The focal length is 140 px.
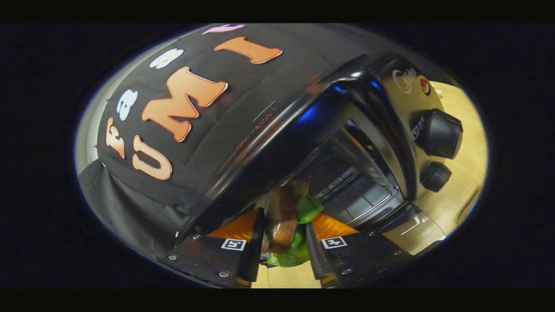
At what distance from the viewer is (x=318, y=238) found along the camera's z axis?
74 mm

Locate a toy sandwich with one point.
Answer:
[284, 216]

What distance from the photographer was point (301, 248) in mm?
94

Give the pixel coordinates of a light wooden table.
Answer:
(464,173)

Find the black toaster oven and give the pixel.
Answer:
(347, 99)
